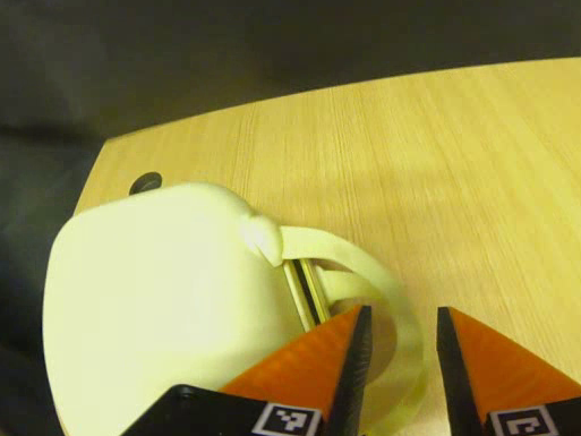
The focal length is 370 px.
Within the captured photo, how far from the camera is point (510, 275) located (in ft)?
1.095

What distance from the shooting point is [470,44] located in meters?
0.406

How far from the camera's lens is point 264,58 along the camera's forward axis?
43.3 cm

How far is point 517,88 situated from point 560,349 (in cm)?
46.4

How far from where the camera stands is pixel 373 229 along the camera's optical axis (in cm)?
42.1

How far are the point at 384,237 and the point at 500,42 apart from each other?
358mm

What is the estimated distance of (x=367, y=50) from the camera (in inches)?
16.89

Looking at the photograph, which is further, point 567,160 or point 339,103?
point 339,103

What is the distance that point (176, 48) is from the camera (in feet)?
1.308

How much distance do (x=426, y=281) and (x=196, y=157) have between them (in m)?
0.418

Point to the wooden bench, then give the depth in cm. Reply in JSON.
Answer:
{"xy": [566, 206], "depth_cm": 34.6}

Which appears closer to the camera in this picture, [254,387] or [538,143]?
[254,387]

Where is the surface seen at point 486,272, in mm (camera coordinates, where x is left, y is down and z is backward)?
(-205, 73, -346)

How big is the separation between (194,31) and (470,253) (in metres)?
0.440

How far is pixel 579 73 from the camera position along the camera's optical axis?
1.469ft

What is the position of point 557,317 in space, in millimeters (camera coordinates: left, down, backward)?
(-261, 131, -288)

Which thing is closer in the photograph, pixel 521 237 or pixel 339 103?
pixel 521 237

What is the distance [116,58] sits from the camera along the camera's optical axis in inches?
15.68
